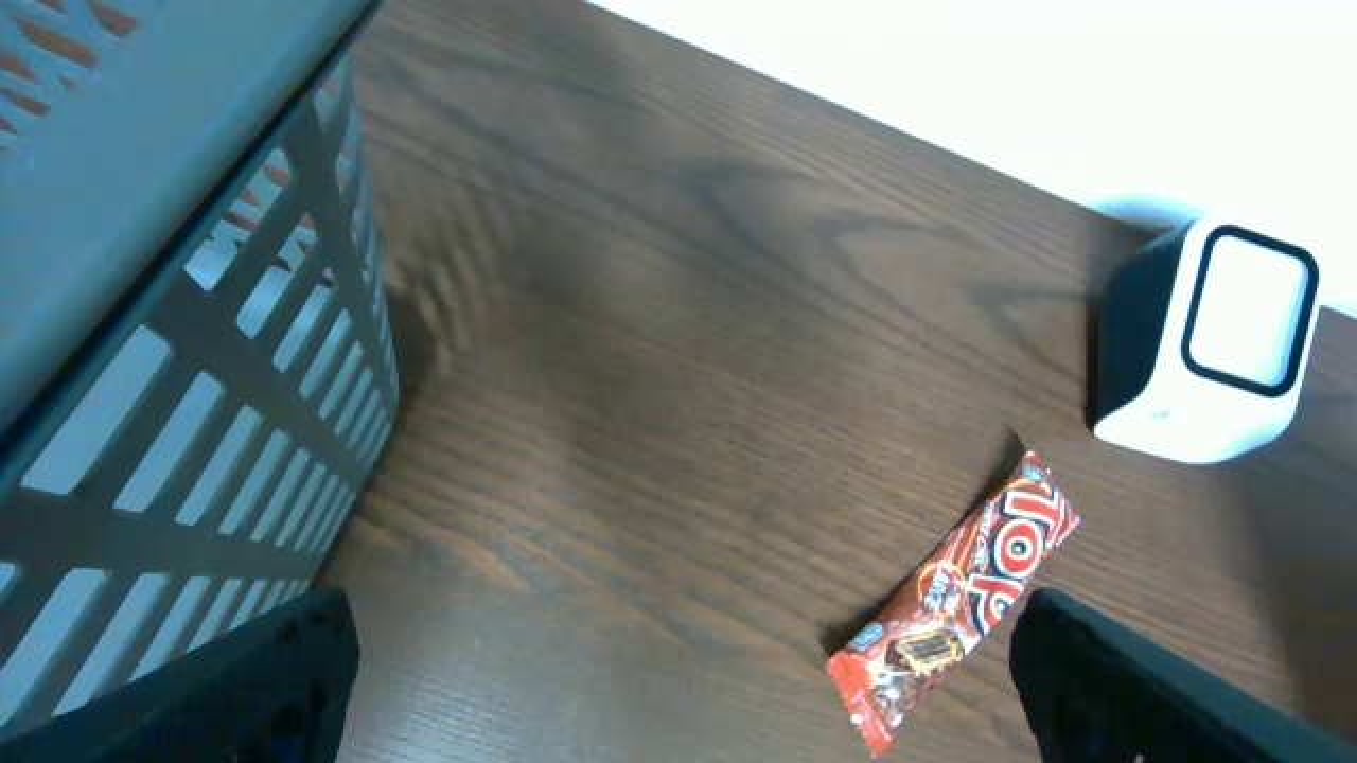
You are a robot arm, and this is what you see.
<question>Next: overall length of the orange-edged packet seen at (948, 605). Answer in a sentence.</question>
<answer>A ruler laid along the orange-edged packet seen at (948, 605) would read about 16.2 centimetres.</answer>
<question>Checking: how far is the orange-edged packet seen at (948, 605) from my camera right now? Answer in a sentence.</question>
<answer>The range from the camera to the orange-edged packet seen at (948, 605) is 34.2 centimetres.</answer>
